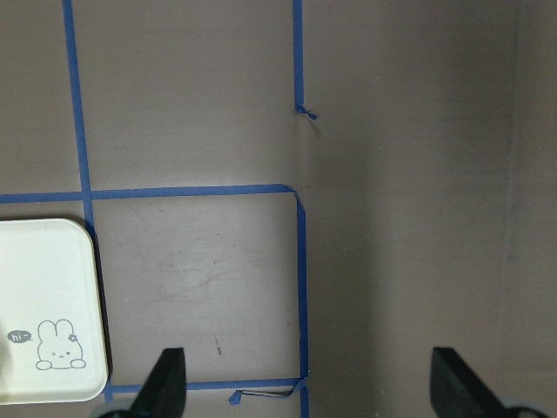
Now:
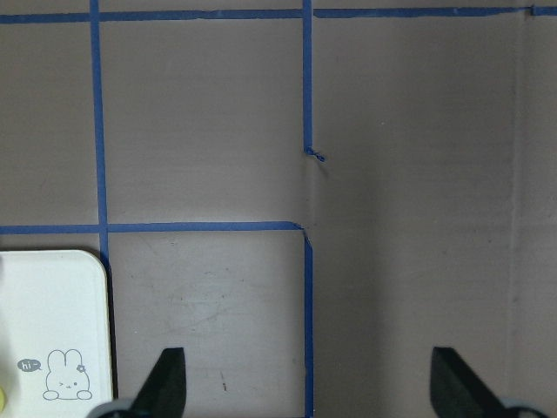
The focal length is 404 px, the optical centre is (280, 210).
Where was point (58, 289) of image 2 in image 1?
[44, 259]
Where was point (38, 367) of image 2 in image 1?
[29, 338]
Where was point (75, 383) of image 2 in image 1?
[68, 352]
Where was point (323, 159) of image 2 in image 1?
[315, 118]
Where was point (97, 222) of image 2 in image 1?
[79, 189]
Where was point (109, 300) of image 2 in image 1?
[97, 269]
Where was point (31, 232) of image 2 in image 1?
[11, 200]
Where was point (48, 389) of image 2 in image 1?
[40, 359]
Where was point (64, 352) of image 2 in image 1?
[55, 322]
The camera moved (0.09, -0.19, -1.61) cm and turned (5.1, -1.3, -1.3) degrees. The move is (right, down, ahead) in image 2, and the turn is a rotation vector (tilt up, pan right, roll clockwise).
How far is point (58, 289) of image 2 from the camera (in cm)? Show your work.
In image 1: (44, 259)
Lens distortion: small
Corrected for the turn = (44, 259) rotated by (-5.1, 1.3, 1.3) degrees = (51, 290)
Parallax in x = 51 − 58 = -7 px, too small to triangulate
Depth ≈ 47.6 cm
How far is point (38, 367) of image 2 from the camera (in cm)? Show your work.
In image 1: (29, 338)
Lens distortion: small
Corrected for the turn = (29, 338) rotated by (-5.1, 1.3, 1.3) degrees = (30, 371)
Parallax in x = 30 − 38 = -8 px, too small to triangulate
Depth ≈ 48.4 cm
